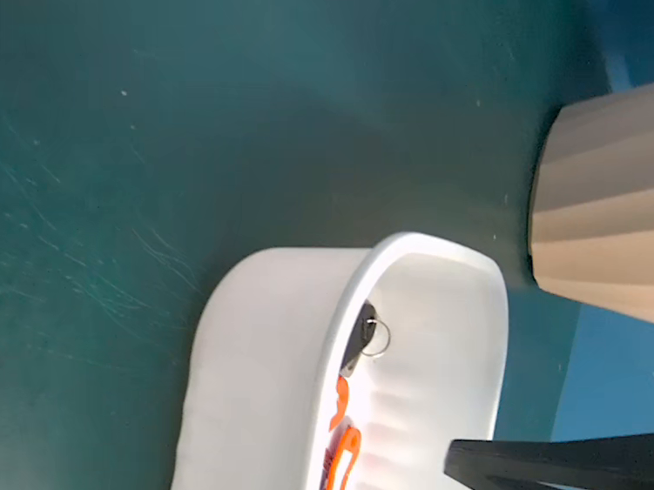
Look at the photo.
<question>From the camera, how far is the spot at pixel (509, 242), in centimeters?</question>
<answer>48.3cm</answer>
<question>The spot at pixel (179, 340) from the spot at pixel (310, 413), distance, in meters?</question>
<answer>0.059m</answer>
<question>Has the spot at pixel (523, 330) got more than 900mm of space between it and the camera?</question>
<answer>no</answer>
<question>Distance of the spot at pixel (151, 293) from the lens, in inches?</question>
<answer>7.3in</answer>
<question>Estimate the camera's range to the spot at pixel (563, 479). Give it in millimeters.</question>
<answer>227mm</answer>
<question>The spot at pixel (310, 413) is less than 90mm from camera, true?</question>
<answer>no</answer>
